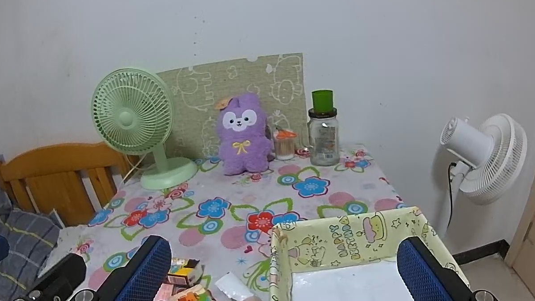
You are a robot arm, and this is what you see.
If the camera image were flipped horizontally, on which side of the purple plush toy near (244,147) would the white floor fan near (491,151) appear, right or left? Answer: left
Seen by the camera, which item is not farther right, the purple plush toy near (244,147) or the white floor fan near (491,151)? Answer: the purple plush toy
